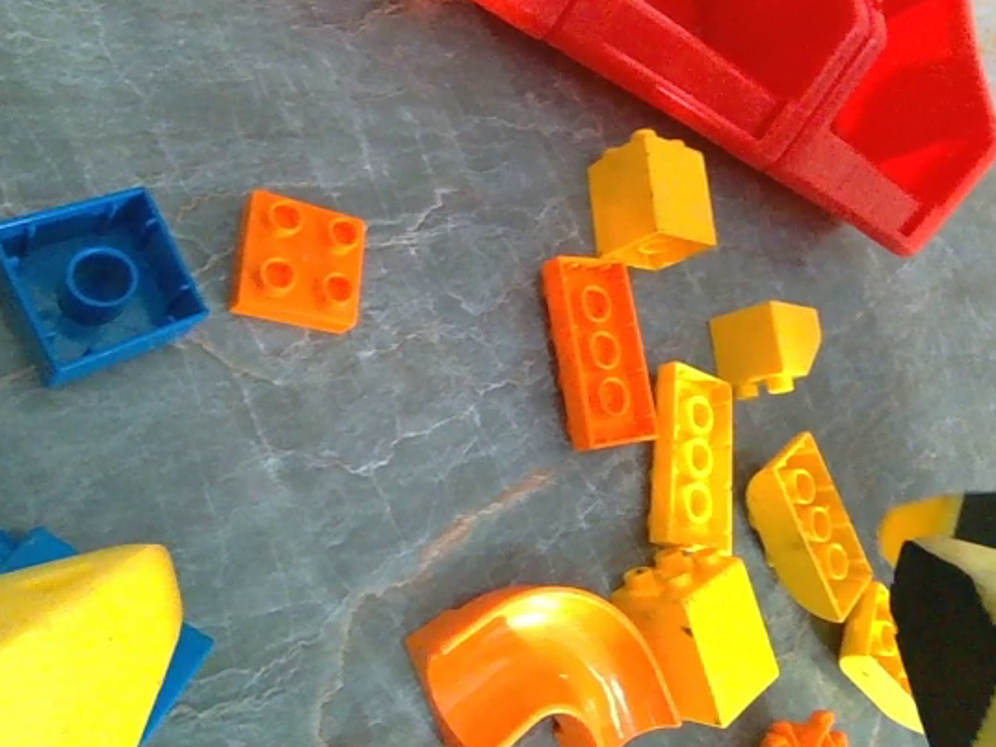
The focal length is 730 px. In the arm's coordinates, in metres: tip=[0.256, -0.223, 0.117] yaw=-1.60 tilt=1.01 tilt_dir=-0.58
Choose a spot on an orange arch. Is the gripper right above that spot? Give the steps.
Orange arch: at (549, 660)
Going straight down, the gripper lands at: (246, 579)
Offset right in the picture ~ 0.083 m
Offset up in the picture ~ -0.022 m
Picture right, in the arm's axes = (cos(yaw), sin(yaw)) = (cos(-1.60), sin(-1.60)) = (-0.029, -1.000)
Picture up, in the arm's axes = (-sin(yaw), cos(yaw)) = (1.000, -0.029)
Move = offset right * picture right + offset up * picture up = 0.083 * (-0.029, -1.000) + (-0.022) * (1.000, -0.029) = (-0.024, -0.082) m
Target = tip + move = (0.256, -0.223) + (-0.024, -0.082) = (0.232, -0.305) m
Length of the move = sqrt((-0.024)**2 + (-0.082)**2) = 0.085 m
Lined up (within 0.02 m)? 0.085 >= 0.02, so no
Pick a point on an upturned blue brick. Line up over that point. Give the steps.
Upturned blue brick: at (93, 279)
Going straight down, the gripper lands at: (246, 579)
Offset right in the picture ~ -0.045 m
Offset up in the picture ~ 0.061 m
Picture right, in the arm's axes = (cos(yaw), sin(yaw)) = (cos(-1.60), sin(-1.60)) = (-0.029, -1.000)
Picture up, in the arm's axes = (-sin(yaw), cos(yaw)) = (1.000, -0.029)
Move = offset right * picture right + offset up * picture up = -0.045 * (-0.029, -1.000) + 0.061 * (1.000, -0.029) = (0.062, 0.043) m
Target = tip + move = (0.256, -0.223) + (0.062, 0.043) = (0.318, -0.180) m
Length of the move = sqrt(0.062**2 + 0.043**2) = 0.075 m
Lined up before moving (within 0.02 m)? 0.075 >= 0.02, so no
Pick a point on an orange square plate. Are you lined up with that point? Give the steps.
Orange square plate: at (301, 259)
Going straight down, the gripper lands at: (246, 579)
Offset right in the picture ~ 0.001 m
Offset up in the picture ~ 0.078 m
Picture right, in the arm's axes = (cos(yaw), sin(yaw)) = (cos(-1.60), sin(-1.60)) = (-0.029, -1.000)
Picture up, in the arm's axes = (-sin(yaw), cos(yaw)) = (1.000, -0.029)
Move = offset right * picture right + offset up * picture up = 0.001 * (-0.029, -1.000) + 0.078 * (1.000, -0.029) = (0.078, -0.003) m
Target = tip + move = (0.256, -0.223) + (0.078, -0.003) = (0.334, -0.226) m
Length of the move = sqrt(0.078**2 + (-0.003)**2) = 0.078 m
Lined up (within 0.02 m)? 0.078 >= 0.02, so no
